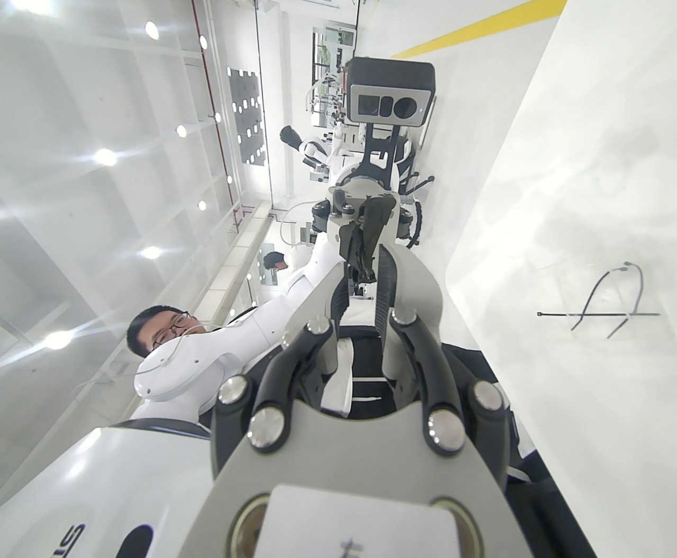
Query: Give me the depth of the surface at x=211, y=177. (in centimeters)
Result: approximately 557.9 cm
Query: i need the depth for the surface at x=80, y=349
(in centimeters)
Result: approximately 333.9 cm
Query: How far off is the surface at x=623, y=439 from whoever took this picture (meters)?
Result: approximately 0.237 m
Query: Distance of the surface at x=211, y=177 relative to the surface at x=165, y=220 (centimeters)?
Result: approximately 165.9 cm
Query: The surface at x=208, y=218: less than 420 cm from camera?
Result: nope
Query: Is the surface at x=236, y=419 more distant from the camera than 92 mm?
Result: nope
